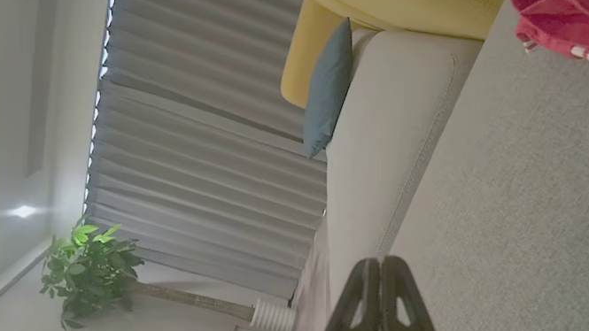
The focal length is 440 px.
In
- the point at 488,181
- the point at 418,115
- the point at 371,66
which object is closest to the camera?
the point at 488,181

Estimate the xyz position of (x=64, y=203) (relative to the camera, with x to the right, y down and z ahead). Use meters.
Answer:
(-2.036, 0.369, 4.304)

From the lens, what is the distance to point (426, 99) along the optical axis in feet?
2.139

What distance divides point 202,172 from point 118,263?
1044 millimetres

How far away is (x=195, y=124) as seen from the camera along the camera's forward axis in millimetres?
4030

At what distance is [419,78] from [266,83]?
10.731 ft

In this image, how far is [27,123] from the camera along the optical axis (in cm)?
375.2

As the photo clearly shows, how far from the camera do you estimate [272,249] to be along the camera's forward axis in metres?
4.359

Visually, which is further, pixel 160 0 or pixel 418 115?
pixel 160 0

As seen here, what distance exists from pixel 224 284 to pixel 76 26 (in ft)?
8.185

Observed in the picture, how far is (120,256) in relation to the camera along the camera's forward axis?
3633mm

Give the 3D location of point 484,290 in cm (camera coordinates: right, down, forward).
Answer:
(11.0, 7.2, 23.3)

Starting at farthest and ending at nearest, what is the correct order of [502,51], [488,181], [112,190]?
[112,190] → [502,51] → [488,181]

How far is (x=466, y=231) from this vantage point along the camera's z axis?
28.0 cm

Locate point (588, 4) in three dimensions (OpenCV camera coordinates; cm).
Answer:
(12.4, -7.0, 17.7)

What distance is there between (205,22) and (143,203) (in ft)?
5.546

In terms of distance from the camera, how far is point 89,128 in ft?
13.384

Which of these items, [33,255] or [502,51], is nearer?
[502,51]

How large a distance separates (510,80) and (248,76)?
3.695 m

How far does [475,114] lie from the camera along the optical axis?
344 mm

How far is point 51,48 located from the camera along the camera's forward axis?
3776 millimetres

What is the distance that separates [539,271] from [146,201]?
4.351 m
